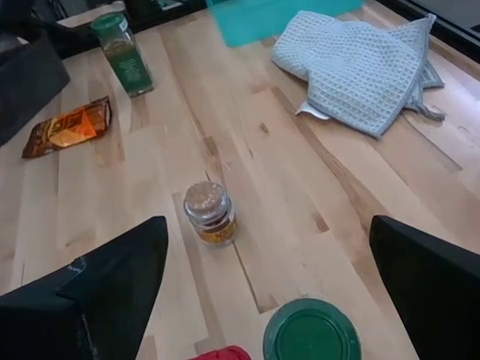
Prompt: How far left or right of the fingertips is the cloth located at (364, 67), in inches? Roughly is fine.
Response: 5 in to the right

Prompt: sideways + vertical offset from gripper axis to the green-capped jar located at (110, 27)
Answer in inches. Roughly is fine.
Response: 7 in to the left; 4 in up

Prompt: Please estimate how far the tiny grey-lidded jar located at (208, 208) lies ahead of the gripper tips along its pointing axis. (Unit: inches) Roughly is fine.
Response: around 6 in

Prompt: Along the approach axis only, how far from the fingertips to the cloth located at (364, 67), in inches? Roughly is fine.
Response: around 13 in

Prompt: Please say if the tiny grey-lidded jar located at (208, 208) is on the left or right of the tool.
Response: left

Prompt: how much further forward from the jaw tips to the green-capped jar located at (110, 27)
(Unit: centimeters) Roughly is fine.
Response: around 36 cm

